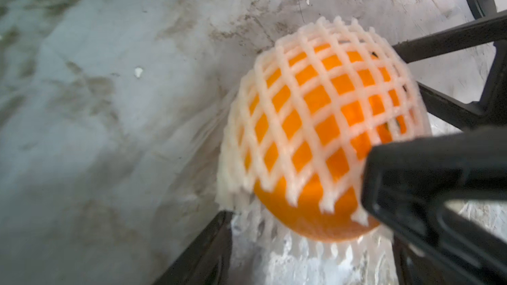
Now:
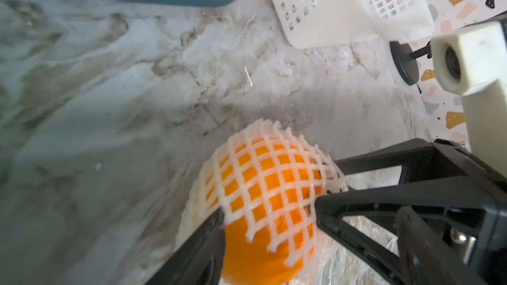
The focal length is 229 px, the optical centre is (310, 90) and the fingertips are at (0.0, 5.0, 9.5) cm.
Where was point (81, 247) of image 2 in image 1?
[126, 162]
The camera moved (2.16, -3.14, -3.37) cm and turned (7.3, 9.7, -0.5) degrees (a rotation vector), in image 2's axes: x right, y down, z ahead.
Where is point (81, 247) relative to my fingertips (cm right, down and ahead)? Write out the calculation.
Same point in image 1: (126, 162)
Lens distortion: small
Corrected for the turn = (126, 162) rotated by (-7.3, -9.7, 0.5) degrees = (36, 210)
Shift in x = 36 − 81 = -45 px
Pixels from centre = 36 − 310 = -274 px
Depth = (focal length × move right − pixels from centre × move ahead) ÷ shift = (229 × 2.16 − (-274) × (-3.37)) ÷ (-45) = (494.64 − 923.38) ÷ (-45) = -428.74 ÷ (-45) = 9.5 cm
Right of the camera ≈ -9.6 cm
Down from the camera ≈ 6.1 cm
From the fingertips = (right, down, depth) − fingertips = (-9.6, 6.1, 9.5) − (0.0, 5.0, 9.5) = (-9.6, 1.1, 0.0) cm
If I closed now, would that point be between the fingertips? no
